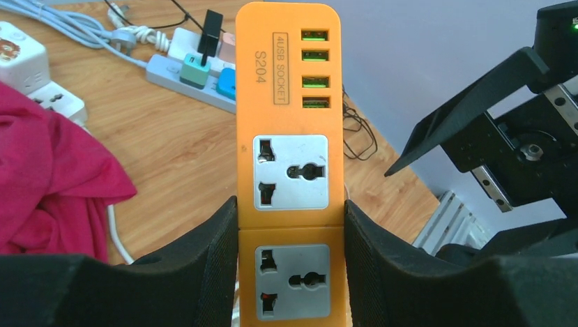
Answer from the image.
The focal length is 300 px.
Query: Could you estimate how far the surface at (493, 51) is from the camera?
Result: About 21.3in
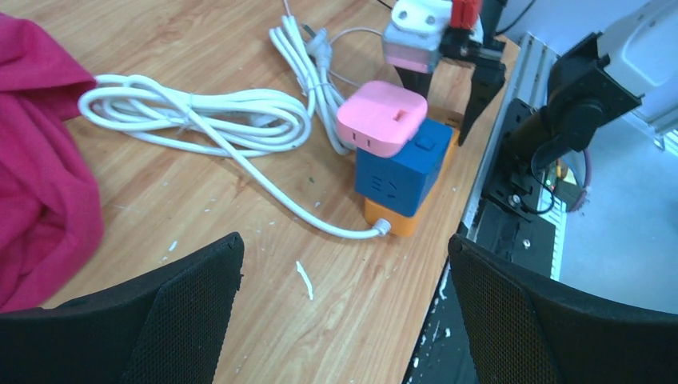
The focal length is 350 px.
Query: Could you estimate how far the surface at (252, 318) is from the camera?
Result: About 10.3in
